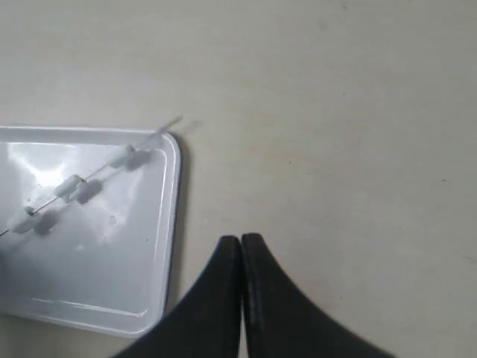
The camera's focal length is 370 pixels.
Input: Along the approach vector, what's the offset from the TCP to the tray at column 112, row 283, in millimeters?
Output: 195 mm.
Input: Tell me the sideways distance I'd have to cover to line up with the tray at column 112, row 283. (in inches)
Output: Left 4.7 in.
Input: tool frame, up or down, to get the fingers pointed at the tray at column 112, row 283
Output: Down.
